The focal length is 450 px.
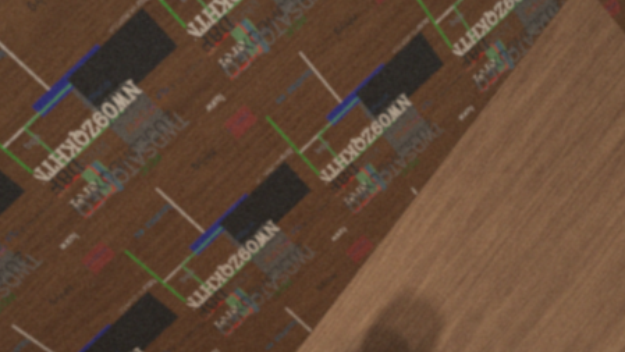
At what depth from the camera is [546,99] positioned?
28.9 centimetres

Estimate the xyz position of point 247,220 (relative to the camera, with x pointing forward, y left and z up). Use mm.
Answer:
(910, 136, -92)

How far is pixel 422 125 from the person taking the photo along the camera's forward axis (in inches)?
38.46

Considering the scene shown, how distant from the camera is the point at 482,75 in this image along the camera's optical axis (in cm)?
99.2

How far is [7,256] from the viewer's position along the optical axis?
0.795 metres

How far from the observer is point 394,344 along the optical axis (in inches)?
11.65

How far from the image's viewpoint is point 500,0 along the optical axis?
0.968 metres

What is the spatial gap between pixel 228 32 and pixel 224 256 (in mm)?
443

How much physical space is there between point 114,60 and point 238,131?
0.255 meters

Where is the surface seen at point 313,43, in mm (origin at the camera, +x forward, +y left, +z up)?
(876, -1, 257)

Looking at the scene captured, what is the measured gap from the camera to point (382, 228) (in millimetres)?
1001

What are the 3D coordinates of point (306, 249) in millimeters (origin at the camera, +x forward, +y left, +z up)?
(960, 14, -160)

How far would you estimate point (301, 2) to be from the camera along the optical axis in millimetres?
854

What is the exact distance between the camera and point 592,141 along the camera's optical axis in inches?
12.03
